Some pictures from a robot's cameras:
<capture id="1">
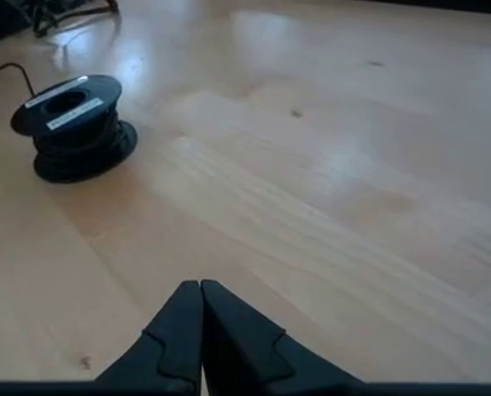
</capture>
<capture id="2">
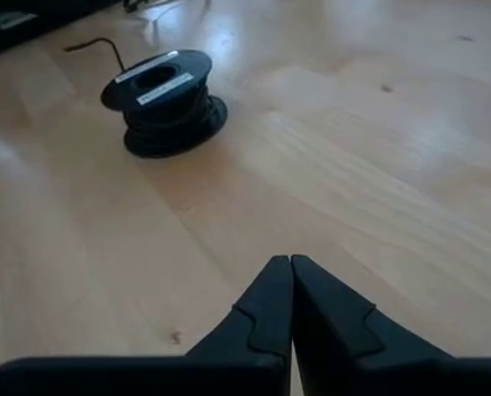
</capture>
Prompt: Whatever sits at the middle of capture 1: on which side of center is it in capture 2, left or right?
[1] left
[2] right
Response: [2]

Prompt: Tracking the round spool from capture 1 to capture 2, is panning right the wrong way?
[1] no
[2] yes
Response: [1]

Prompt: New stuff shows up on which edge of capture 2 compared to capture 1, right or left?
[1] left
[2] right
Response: [1]

